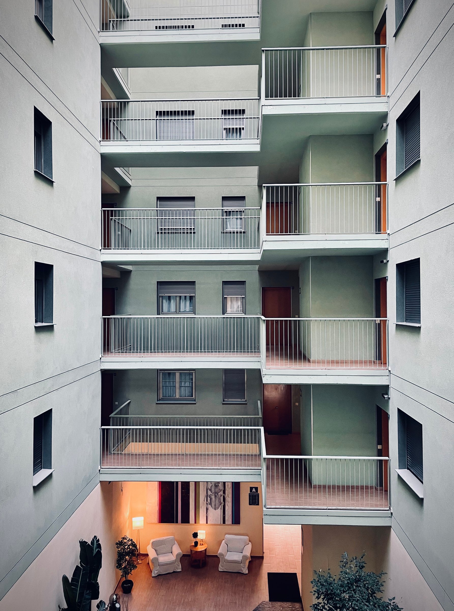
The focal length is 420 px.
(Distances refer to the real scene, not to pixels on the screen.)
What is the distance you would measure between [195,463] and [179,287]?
570 centimetres

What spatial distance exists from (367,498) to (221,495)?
6.25 metres

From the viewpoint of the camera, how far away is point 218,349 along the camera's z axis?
12.7 metres

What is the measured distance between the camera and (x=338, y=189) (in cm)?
903

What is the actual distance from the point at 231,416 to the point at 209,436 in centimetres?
107

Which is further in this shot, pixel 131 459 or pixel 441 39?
pixel 131 459

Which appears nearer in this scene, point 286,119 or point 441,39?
point 441,39

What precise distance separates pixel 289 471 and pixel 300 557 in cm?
508

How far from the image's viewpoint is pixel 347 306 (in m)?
9.22

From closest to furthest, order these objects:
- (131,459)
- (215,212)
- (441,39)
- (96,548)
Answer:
(441,39), (96,548), (131,459), (215,212)

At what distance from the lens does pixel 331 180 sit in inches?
361

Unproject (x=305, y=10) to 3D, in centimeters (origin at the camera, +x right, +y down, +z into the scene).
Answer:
(168, -629, 891)

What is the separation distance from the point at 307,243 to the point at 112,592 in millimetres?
9494

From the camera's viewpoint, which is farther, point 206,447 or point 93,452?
point 206,447

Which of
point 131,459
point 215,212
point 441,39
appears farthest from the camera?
point 215,212

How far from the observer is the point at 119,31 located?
31.8ft

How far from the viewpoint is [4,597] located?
5.50 m

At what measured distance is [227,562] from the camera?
11805 millimetres

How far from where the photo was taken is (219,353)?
38.6ft

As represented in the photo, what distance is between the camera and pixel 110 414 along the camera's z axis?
11648mm

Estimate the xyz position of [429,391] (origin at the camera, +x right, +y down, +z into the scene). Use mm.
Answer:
(2915, 1238, 6039)

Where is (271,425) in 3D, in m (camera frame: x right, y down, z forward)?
(1.42, 3.86, 13.44)

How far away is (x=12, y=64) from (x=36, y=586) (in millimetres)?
7711
